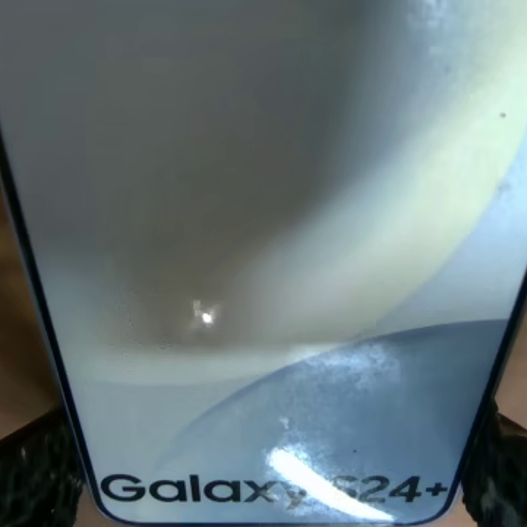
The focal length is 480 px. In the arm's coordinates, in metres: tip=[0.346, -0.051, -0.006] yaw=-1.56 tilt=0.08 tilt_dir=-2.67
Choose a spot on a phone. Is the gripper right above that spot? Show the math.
Phone: pixel (287, 161)
Going straight down, the gripper lands at: (278, 432)
Gap right in the picture ~ 0.001 m
Gap up in the picture ~ 0.060 m
Picture right, in the arm's axes = (cos(yaw), sin(yaw)) = (cos(-1.56), sin(-1.56)) = (0.011, -1.000)
Picture up, in the arm's axes = (-sin(yaw), cos(yaw)) = (1.000, 0.011)
Move = gap right * picture right + gap up * picture up = 0.001 * (0.011, -1.000) + 0.060 * (1.000, 0.011) = (0.060, 0.000) m
Goal = tip + move = (0.346, -0.051) + (0.060, 0.000) = (0.406, -0.051) m
Length of the move = sqrt(0.060**2 + 0.000**2) = 0.060 m
Lined up (within 0.02 m)? 0.060 >= 0.02, so no
